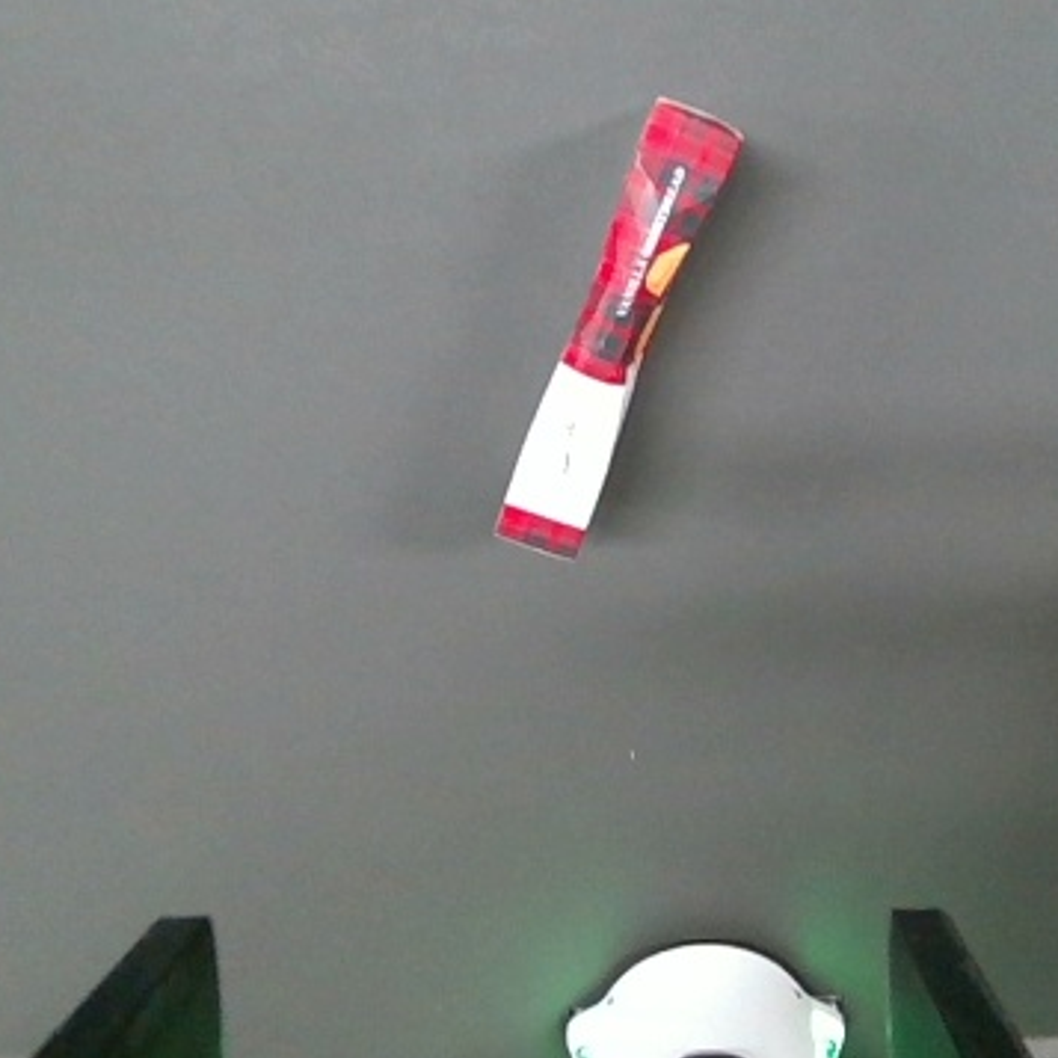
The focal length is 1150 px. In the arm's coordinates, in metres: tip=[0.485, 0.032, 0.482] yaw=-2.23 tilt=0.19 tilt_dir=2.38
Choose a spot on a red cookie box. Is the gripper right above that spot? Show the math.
Red cookie box: pixel (617, 321)
Going straight down, the gripper lands at: (614, 368)
Gap right in the picture ≈ 0.002 m
Gap up in the picture ≈ 0.022 m
Picture right, in the arm's axes = (cos(yaw), sin(yaw)) = (cos(-2.23), sin(-2.23)) = (-0.612, -0.790)
Picture up, in the arm's axes = (-sin(yaw), cos(yaw)) = (0.790, -0.612)
Move = gap right × picture right + gap up × picture up = 0.002 × (-0.612, -0.790) + 0.022 × (0.790, -0.612) = (0.016, -0.015) m
Target = tip + move = (0.485, 0.032) + (0.016, -0.015) = (0.501, 0.017) m
Length of the move = √(0.016² + (-0.015)²) = 0.022 m
Lined up (within 0.02 m)? 0.022 ≥ 0.02, so no
